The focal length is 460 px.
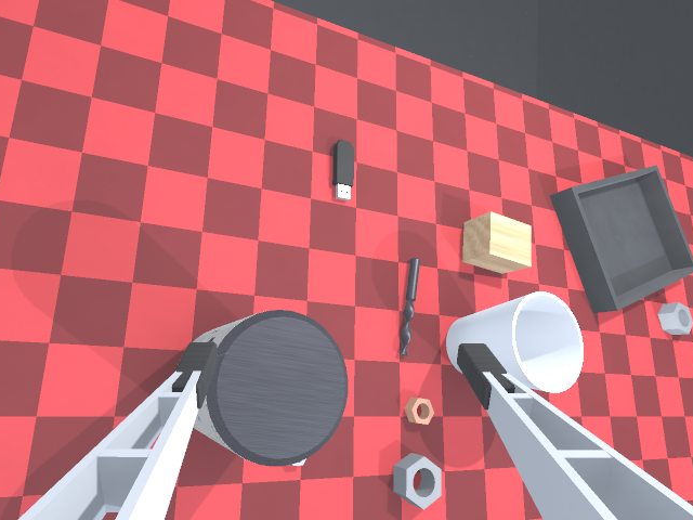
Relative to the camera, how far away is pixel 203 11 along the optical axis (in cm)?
36.6

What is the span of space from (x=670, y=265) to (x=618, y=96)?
6.792 feet

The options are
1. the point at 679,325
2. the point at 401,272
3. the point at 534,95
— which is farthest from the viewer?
the point at 534,95

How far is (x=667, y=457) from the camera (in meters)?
0.520

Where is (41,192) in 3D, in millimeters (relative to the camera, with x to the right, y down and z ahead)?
(-197, -44, 282)

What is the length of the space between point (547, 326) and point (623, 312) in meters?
0.209

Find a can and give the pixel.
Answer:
(274,388)

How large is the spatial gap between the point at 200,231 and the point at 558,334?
29.1cm

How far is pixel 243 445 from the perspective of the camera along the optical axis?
205 millimetres

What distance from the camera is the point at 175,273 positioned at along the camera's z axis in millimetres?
312

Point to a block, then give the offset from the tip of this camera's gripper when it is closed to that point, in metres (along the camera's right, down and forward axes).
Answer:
[497, 243], offset (0.135, -0.042, 0.284)

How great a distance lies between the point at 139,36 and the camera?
0.336 meters

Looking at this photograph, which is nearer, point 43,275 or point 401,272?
point 43,275

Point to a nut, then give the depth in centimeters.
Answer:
[425,411], 38.1 centimeters

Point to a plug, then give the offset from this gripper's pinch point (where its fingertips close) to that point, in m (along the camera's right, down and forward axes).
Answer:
(343,169), offset (0.000, -0.104, 0.253)

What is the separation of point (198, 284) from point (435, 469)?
0.228 meters

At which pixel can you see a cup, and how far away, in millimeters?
(536, 340), 397 millimeters

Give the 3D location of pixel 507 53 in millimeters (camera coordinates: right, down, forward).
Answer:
(660, -855, 1965)

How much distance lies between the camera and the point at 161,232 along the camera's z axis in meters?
0.313

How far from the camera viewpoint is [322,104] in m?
0.403

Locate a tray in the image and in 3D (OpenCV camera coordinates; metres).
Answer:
(624, 237), at (0.323, -0.026, 0.566)

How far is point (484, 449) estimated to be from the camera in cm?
40.7
